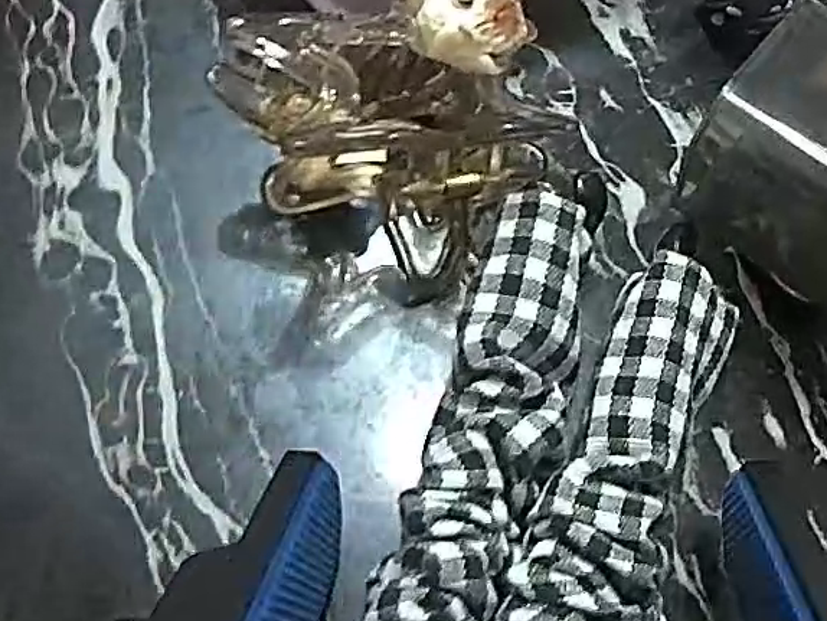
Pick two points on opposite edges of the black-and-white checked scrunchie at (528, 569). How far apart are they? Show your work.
Physical size: about 3.5 cm
Opposite edges: (402, 494), (662, 590)
Size in the image = sqrt((662 - 402)^2 + (590 - 494)^2) = 277 px
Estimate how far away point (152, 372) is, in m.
0.13
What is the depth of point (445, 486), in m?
0.11
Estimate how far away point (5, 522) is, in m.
0.11
